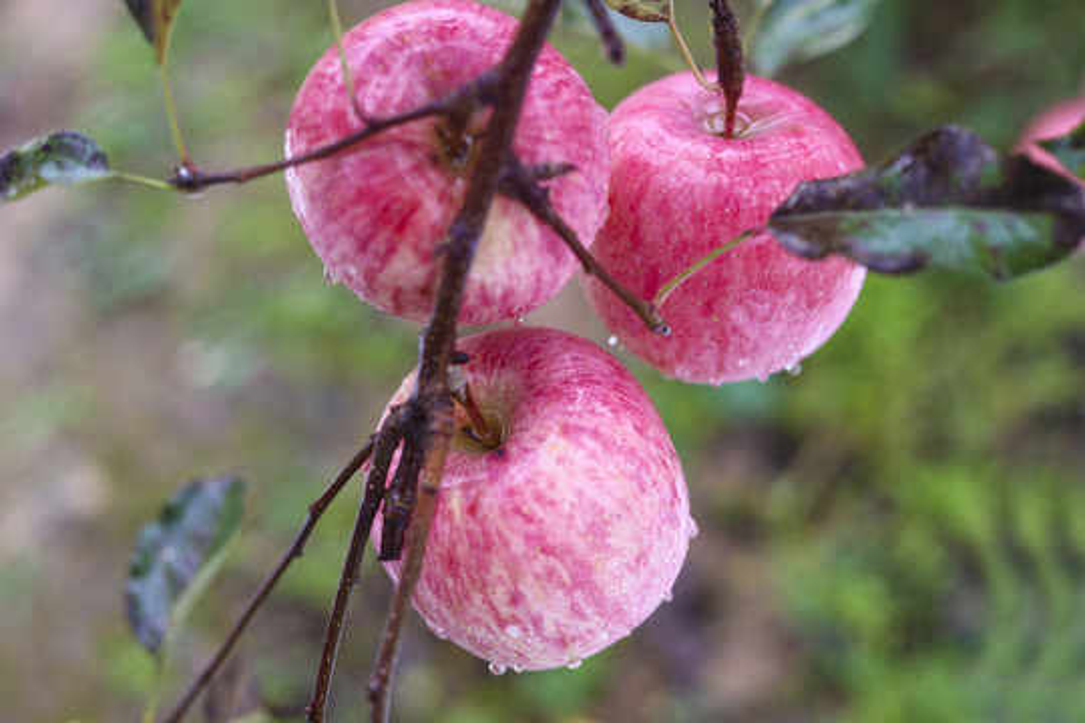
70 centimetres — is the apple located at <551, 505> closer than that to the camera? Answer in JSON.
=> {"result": true}
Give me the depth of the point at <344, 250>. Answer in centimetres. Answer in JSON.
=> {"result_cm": 30.9}
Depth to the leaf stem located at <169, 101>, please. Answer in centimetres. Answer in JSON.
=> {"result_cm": 31.8}
